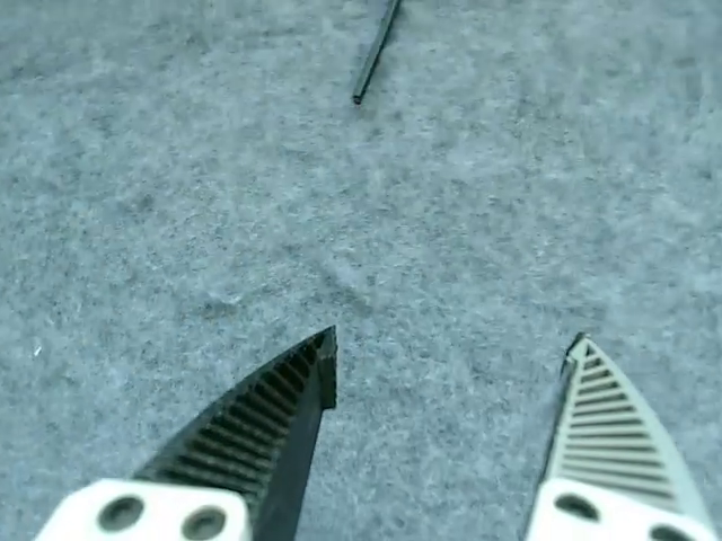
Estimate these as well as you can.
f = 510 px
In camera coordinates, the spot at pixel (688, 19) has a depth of 6.2 inches.
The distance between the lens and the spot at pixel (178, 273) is 6.5 inches.
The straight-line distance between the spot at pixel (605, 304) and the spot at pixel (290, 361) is 3.7 inches.
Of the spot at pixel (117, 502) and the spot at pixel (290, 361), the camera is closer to the spot at pixel (117, 502).
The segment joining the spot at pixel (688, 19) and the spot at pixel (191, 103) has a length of 6.4 inches.
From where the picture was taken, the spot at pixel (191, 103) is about 6.8 inches away.
